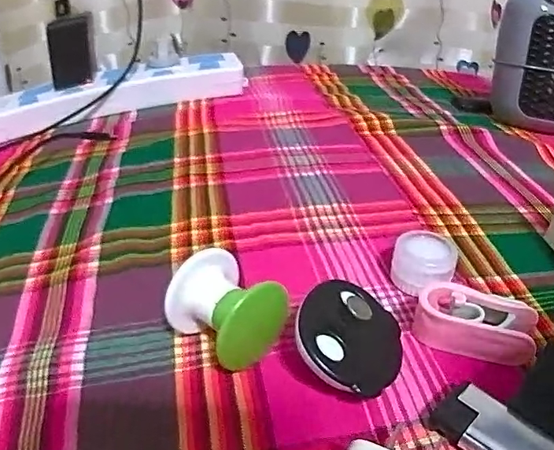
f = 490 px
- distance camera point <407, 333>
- 17.8 centimeters
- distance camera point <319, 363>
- 14.2 centimeters
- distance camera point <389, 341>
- 16.2 centimeters
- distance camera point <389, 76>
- 50.0 centimeters
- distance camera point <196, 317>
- 16.7 centimeters
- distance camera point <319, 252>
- 22.3 centimeters
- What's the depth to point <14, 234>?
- 24.8 centimeters
